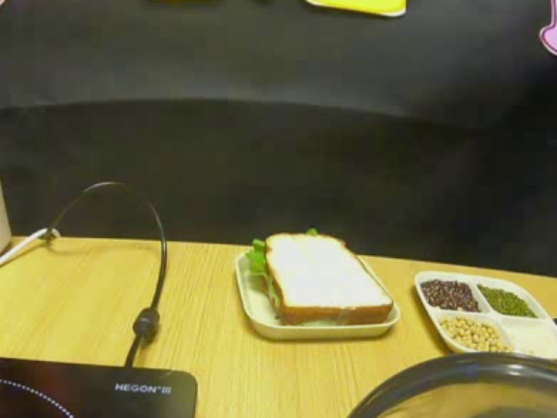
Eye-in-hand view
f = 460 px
Q1. the depth at the sandwich plate at x=315, y=288?
A1. 37.5 cm.

Q2. The steel pot at x=550, y=415 — depth?
A2. 23.6 cm.

Q3. Find the depth of the surface at x=475, y=169.
A3. 61.7 cm.

Q4. Give me the difference in range between the surface at x=86, y=131 and the surface at x=318, y=258, the first being farther.
A4. 12.1 cm.

Q5. Tell me if the surface at x=381, y=143 is beyond 100 cm from the camera. (Y/N)
A5. N.

Q6. How far is the steel pot at x=550, y=415 located from the sandwich plate at x=315, y=288?
A6. 22.0 cm.

Q7. Looking at this photo, what's the depth of the surface at x=322, y=355?
A7. 34.6 cm.

Q8. The surface at x=532, y=200 vs the surface at x=282, y=364: is the first one nearer the camera? (Y/N)
A8. N.

